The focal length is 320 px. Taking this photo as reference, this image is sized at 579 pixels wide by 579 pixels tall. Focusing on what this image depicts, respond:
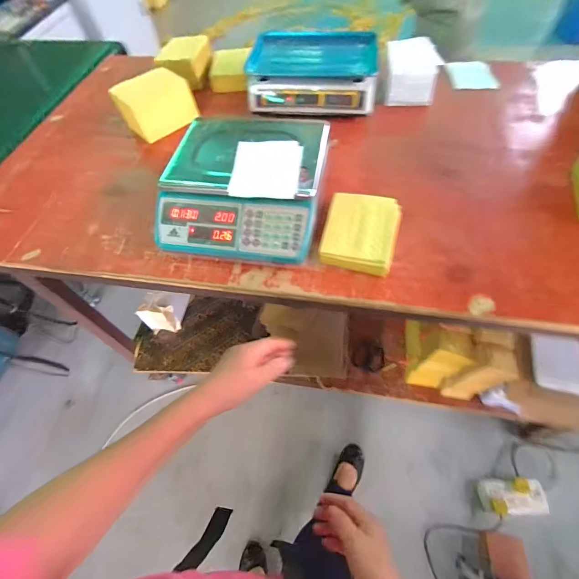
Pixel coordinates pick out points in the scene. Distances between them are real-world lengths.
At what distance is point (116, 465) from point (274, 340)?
8.79 inches

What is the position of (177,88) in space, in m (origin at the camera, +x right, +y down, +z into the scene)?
(-0.285, -0.510, 0.812)

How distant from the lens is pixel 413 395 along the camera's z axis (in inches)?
37.78

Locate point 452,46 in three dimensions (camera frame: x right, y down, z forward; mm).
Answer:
(1021, -1525, 2013)

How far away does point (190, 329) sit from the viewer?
3.694 ft

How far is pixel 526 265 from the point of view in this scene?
55.8 centimetres

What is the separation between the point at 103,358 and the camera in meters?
1.34

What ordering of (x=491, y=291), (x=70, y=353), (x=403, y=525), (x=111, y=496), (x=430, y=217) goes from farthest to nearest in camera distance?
(x=70, y=353), (x=403, y=525), (x=430, y=217), (x=491, y=291), (x=111, y=496)

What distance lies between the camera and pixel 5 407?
3.911 ft

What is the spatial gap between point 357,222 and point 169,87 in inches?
23.90

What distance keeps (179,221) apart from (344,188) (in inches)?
13.62

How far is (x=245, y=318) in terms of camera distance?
113.6cm

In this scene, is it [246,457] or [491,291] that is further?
[246,457]

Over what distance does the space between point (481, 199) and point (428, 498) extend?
3.407ft

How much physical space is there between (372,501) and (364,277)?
0.98 m

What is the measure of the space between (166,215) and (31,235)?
345 mm

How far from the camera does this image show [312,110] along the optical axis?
0.81m

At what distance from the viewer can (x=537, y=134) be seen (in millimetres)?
756

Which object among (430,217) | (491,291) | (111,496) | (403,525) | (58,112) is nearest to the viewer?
(111,496)

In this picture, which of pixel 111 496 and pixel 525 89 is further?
pixel 525 89

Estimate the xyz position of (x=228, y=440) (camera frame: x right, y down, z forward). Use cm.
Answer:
(-24.4, 60.2, 127.7)

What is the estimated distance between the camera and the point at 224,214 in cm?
58.5

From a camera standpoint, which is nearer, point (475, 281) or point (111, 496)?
point (111, 496)
